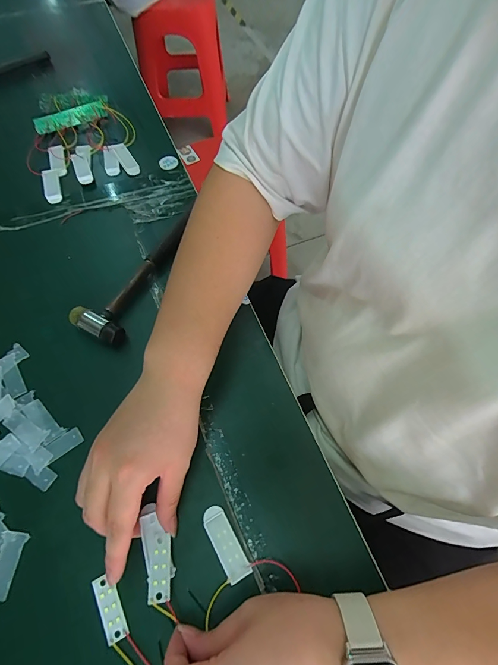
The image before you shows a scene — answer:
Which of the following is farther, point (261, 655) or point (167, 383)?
point (167, 383)

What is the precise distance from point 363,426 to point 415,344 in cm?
8.9

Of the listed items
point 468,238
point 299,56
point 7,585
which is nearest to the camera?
point 468,238

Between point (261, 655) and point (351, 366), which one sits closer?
point (261, 655)

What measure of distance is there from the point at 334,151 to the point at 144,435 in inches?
10.40

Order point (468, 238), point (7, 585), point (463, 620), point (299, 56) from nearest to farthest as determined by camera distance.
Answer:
point (468, 238) < point (463, 620) < point (299, 56) < point (7, 585)

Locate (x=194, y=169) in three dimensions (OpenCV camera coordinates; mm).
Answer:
(-144, -425, 876)

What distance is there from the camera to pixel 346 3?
8.14 inches

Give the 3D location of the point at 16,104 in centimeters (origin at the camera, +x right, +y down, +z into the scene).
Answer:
(-38.8, -38.0, 56.1)

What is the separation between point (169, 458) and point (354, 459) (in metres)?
0.170

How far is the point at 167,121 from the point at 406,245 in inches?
62.75

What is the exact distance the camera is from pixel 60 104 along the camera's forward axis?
530 millimetres

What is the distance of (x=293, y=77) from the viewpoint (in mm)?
250

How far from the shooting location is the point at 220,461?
1.041 feet

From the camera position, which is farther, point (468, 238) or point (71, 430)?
point (71, 430)

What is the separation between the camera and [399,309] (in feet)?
0.786

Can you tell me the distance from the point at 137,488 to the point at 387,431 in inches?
7.71

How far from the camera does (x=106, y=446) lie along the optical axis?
25.3 centimetres

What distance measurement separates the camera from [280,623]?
214 millimetres

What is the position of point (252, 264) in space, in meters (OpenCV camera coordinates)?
(0.004, -0.068, 0.337)

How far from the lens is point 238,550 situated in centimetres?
28.4

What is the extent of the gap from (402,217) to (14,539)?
1.280 feet

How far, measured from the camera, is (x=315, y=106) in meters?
0.247
